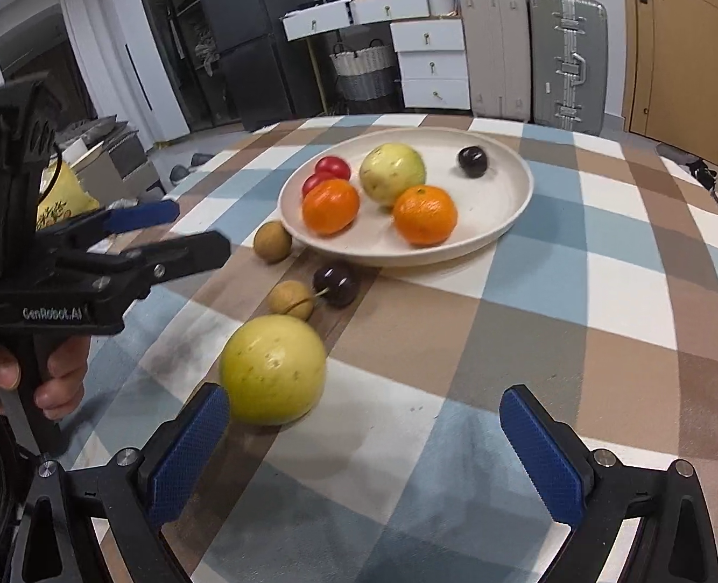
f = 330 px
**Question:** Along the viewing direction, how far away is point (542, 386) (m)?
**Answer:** ~0.156 m

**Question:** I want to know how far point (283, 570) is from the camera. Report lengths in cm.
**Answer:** ~11.7 cm

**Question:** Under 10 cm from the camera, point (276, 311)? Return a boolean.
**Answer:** false

